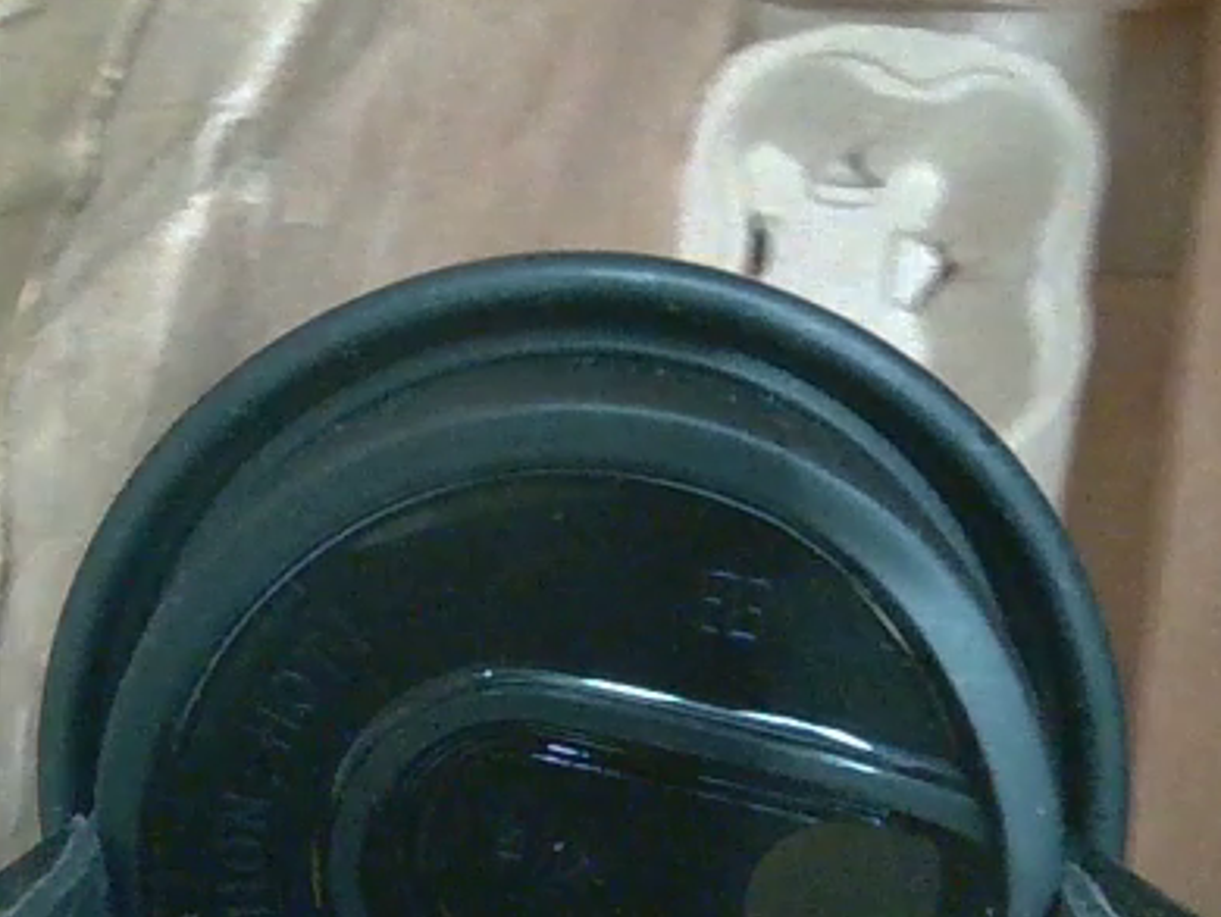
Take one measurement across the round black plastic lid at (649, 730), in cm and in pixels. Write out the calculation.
Physical size ≈ 8.3 cm
Opposite edges: (45, 730), (1119, 730)
Apparent size = 1119 - 45 = 1074 px
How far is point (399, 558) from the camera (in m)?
0.08
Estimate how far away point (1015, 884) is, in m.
0.08
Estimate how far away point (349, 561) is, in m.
0.08
